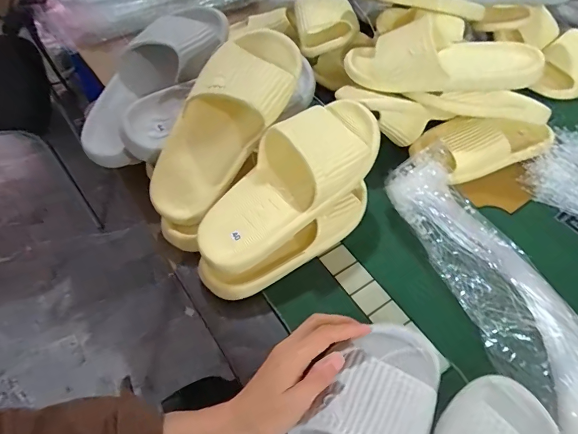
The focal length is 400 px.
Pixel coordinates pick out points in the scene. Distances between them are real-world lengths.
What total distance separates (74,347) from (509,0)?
1.310m

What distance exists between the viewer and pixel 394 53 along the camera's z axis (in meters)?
0.579

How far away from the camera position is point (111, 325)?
1204 mm

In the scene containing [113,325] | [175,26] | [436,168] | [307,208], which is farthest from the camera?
[113,325]

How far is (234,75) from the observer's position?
0.471 meters

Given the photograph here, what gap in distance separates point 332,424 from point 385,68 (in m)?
0.493

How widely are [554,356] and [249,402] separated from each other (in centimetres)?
32.0

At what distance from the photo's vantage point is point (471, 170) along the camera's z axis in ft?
1.931

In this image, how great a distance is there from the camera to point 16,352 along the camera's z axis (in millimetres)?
1112

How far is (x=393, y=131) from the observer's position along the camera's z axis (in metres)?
0.587

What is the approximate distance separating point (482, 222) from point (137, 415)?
0.452 m

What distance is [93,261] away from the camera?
133.0cm

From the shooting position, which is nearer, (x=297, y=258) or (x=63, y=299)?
(x=297, y=258)

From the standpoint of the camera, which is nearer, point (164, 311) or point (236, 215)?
point (236, 215)

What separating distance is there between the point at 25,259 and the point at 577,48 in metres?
1.598

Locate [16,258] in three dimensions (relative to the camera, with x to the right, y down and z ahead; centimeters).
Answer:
(-89.6, 13.5, 130.5)

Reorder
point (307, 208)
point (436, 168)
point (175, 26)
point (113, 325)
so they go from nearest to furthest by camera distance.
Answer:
point (307, 208) → point (436, 168) → point (175, 26) → point (113, 325)

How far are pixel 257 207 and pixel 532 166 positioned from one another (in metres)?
0.438

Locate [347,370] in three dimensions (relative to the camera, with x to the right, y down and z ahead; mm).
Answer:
(56, 144, 374)

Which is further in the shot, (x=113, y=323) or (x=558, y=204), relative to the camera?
(x=113, y=323)

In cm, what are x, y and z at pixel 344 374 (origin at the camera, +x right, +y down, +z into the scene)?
(5.2, 14.8, 37.2)

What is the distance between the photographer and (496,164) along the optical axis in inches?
23.48

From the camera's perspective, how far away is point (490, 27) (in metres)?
0.739
